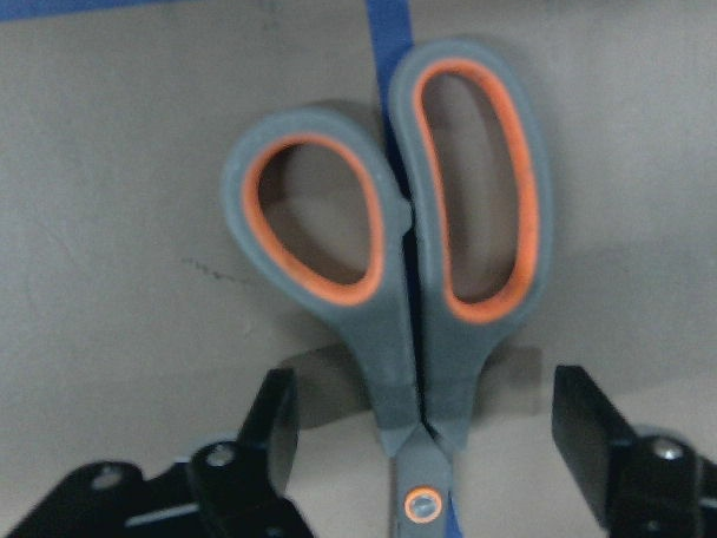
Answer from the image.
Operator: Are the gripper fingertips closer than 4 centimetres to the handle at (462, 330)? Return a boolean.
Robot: true
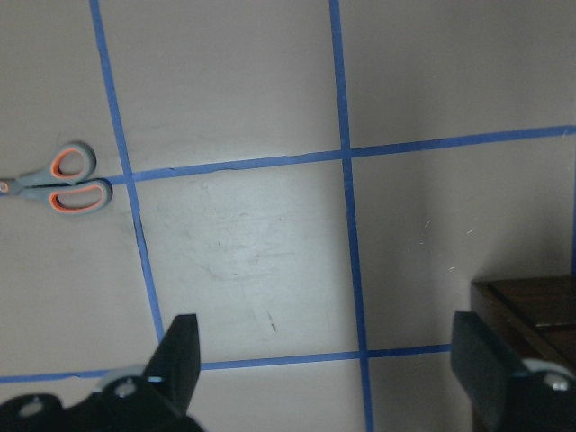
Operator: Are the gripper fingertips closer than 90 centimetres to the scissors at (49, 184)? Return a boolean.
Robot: true
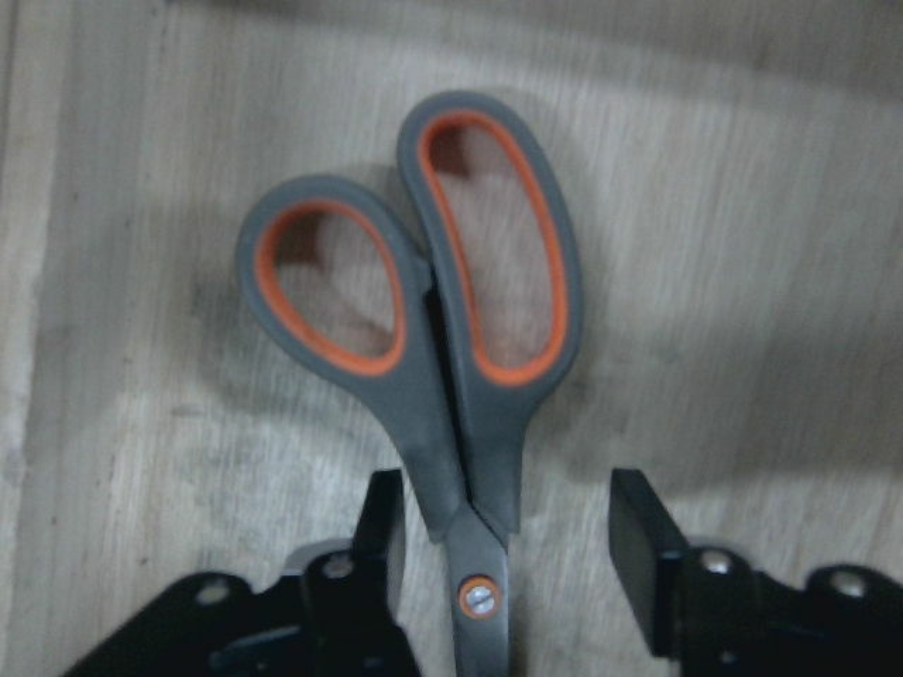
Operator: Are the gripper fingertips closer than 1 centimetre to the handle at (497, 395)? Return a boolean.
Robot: false
